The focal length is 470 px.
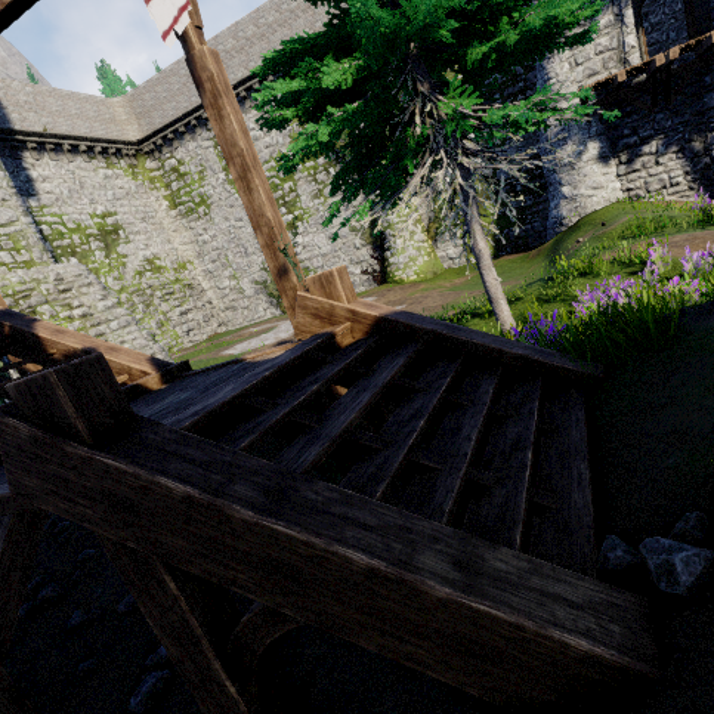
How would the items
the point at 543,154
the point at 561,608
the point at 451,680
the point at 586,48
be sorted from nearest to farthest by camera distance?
the point at 561,608 < the point at 451,680 < the point at 586,48 < the point at 543,154

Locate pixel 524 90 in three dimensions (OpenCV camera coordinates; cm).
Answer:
(842, -1313, 2388)

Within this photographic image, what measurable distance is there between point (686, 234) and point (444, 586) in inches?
535

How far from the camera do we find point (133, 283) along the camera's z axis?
30621mm

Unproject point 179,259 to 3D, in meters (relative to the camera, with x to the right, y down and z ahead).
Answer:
(-12.01, -6.51, 34.53)

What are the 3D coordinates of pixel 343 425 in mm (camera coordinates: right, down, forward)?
(-75, 449, 3034)

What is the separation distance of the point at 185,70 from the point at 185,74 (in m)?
0.22

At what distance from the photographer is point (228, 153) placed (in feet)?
21.1

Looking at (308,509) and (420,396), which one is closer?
(308,509)

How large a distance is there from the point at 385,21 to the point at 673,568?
681cm

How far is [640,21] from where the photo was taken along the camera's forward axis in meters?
19.6

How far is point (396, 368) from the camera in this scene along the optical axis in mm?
3958

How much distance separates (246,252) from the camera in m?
33.2

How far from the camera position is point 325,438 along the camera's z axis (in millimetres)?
2910

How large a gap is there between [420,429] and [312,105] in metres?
6.65

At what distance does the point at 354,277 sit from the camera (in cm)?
3068

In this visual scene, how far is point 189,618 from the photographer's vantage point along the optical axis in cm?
256

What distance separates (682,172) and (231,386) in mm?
23445

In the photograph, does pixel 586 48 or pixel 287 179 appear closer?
pixel 586 48

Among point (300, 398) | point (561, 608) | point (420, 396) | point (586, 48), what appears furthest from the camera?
point (586, 48)

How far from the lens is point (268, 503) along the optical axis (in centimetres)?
211

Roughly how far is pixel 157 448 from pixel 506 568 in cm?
173
